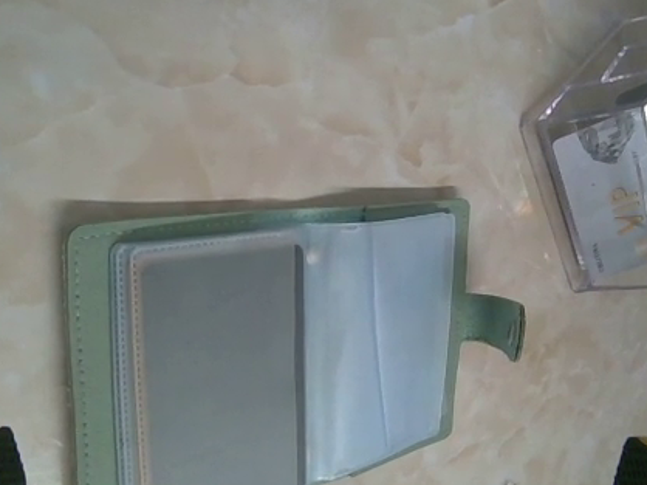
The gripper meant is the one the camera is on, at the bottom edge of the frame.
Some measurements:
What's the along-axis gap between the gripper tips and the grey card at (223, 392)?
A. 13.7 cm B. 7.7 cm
B. 7.7 cm
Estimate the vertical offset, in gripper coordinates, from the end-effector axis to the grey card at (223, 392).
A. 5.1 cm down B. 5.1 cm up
A. 5.1 cm down
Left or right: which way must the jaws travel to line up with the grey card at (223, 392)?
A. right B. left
B. left
